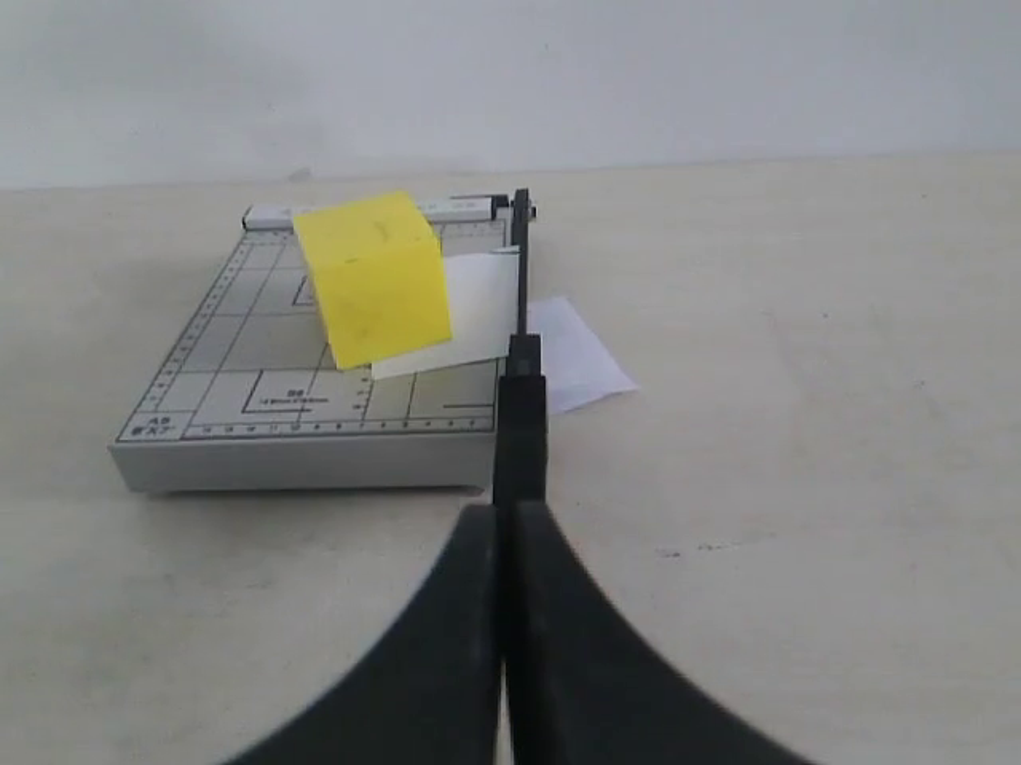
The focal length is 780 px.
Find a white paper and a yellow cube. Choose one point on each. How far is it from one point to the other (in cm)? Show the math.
White paper: pixel (480, 279), depth ≈ 45.0 cm
Yellow cube: pixel (374, 255), depth ≈ 36.2 cm
Offset in the image plane ≈ 4.6 cm
Depth offset = 45.0 − 36.2 = 8.8 cm
Straight-line distance = √(offset in the image plane² + depth offset²) = √(4.6² + 8.8²) = 9.9 cm
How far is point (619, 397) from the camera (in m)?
0.418
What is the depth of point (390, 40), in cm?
59.6
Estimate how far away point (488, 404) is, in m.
0.362
